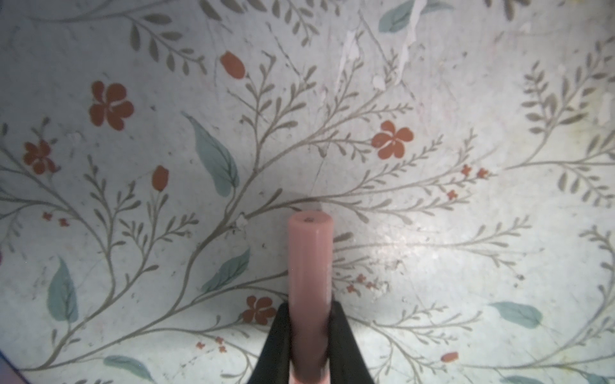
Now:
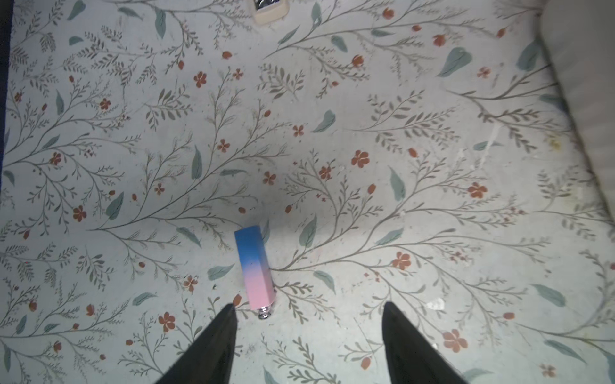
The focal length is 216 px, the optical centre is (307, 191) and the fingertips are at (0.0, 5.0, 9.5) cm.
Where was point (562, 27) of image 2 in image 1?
out of view
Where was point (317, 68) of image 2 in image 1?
out of view
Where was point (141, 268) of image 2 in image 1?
out of view
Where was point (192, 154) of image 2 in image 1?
out of view
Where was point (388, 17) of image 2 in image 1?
out of view
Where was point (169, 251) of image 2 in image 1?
out of view
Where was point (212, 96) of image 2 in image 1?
out of view
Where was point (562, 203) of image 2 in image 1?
[567, 138]
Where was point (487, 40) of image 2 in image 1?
out of view
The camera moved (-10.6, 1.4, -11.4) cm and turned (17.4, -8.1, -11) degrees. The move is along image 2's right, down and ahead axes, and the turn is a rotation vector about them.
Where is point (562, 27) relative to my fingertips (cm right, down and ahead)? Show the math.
Match in image 1: out of view, so can't triangulate
Depth ≈ 16.0 cm
Right of the camera ≈ 19.0 cm
Down from the camera ≈ -11.5 cm
Offset = (right, down, depth) - fingertips = (19.0, -11.5, 16.0) - (0.0, 5.0, 9.5) = (19.0, -16.5, 6.5) cm
Between the fingers? no
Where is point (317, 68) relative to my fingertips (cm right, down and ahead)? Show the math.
Match in image 1: out of view, so can't triangulate
Depth ≈ 22.1 cm
Right of the camera ≈ 1.0 cm
Down from the camera ≈ -11.8 cm
Offset = (right, down, depth) - fingertips = (1.0, -11.8, 22.1) - (0.0, 5.0, 9.5) = (1.0, -16.8, 12.6) cm
Between the fingers? no
